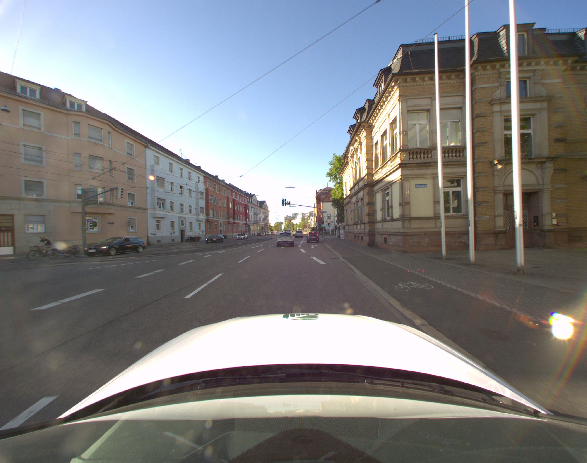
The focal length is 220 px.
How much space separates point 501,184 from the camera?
11719mm

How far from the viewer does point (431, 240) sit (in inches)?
493

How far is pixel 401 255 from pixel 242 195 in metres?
73.0

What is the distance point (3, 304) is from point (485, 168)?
18581 millimetres

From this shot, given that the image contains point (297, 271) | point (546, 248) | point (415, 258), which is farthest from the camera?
point (546, 248)

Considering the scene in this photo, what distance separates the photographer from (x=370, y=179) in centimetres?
1803

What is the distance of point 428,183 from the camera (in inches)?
498

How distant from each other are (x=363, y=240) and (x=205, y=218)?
136 feet

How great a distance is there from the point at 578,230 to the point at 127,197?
4212 cm

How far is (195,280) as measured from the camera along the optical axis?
6786 mm

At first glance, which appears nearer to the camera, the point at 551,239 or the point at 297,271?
the point at 297,271

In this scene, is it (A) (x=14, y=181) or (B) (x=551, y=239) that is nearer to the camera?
(B) (x=551, y=239)

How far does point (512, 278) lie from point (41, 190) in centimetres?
3574

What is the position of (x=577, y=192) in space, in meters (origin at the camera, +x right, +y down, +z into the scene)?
(15.43, -2.07, 12.11)

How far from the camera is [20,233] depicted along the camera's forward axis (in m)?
20.9

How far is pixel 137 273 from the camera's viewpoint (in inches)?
320

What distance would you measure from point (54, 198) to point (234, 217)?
46.9 m

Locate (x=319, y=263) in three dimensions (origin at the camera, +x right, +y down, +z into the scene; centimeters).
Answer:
(100, 152, 1015)

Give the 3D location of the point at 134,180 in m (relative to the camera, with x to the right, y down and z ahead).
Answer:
(-22.48, -6.75, 30.30)

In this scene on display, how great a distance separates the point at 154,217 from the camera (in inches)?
1336

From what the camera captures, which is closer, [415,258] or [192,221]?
[415,258]

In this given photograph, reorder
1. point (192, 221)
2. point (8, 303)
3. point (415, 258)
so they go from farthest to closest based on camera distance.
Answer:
point (192, 221) → point (415, 258) → point (8, 303)

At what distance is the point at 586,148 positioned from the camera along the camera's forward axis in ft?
39.6
